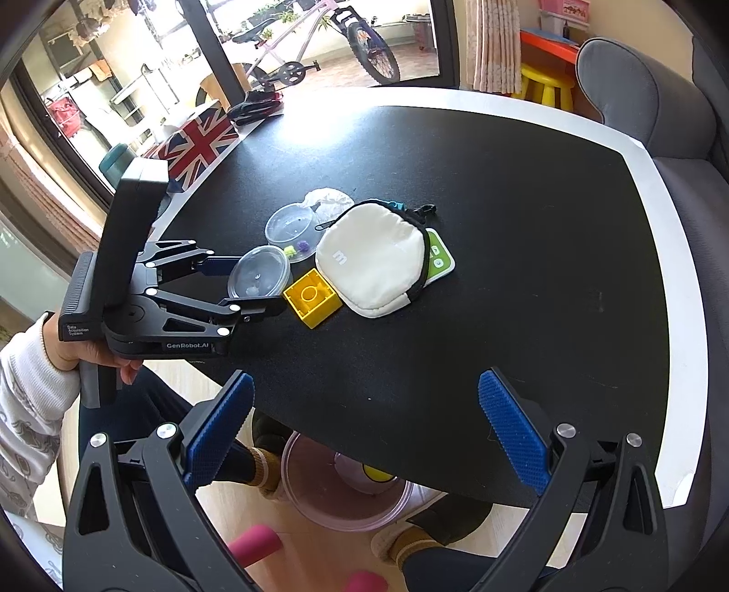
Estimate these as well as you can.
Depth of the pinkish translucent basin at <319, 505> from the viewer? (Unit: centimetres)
38.2
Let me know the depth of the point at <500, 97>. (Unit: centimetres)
34.3
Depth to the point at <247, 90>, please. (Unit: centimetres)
106.0
